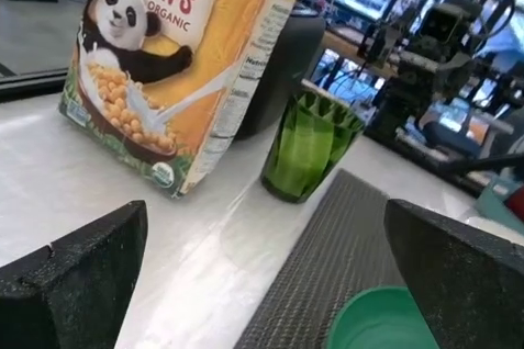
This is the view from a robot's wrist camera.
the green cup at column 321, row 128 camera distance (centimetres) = 37.0
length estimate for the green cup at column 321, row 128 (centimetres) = 13.6
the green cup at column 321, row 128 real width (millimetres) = 76
